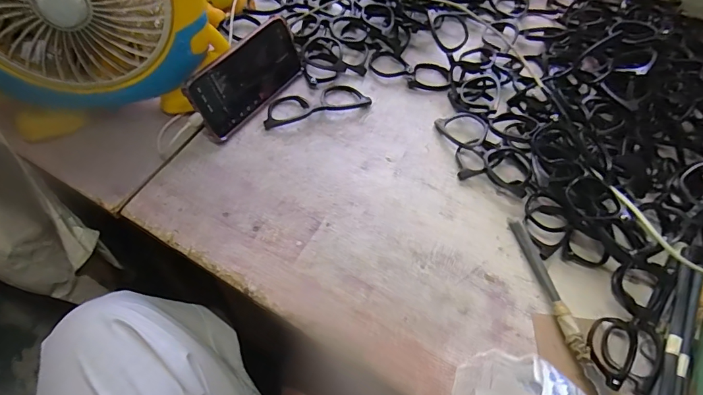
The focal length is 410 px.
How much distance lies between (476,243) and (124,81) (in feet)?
1.40

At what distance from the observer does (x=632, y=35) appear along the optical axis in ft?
1.95

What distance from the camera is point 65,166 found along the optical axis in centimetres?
44.8

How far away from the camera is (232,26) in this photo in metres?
0.60

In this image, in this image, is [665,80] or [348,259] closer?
[348,259]

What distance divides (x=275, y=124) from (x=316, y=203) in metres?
0.12

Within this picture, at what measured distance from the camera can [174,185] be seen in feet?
1.50

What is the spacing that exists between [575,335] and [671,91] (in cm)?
34.8

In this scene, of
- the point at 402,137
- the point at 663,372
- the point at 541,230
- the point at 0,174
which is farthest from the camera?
the point at 0,174

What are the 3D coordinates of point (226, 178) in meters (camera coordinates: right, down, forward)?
(-0.144, -0.022, 0.468)

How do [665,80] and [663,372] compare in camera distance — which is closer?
[663,372]

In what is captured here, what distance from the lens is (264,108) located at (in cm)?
52.4

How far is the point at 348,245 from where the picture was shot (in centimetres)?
44.5

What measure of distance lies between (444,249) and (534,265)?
9.5 centimetres

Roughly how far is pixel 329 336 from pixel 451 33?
487mm

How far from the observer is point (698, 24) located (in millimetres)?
692

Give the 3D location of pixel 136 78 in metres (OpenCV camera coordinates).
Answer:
(-0.238, -0.132, 0.448)

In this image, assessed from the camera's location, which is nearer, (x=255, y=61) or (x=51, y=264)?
(x=255, y=61)

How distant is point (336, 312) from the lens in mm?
402

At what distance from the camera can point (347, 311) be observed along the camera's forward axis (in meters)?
0.40

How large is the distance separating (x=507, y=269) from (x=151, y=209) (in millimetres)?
389

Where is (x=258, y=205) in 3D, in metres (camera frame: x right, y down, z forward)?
(-0.104, 0.009, 0.456)

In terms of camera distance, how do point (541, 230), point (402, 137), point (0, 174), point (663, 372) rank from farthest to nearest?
point (0, 174), point (402, 137), point (541, 230), point (663, 372)
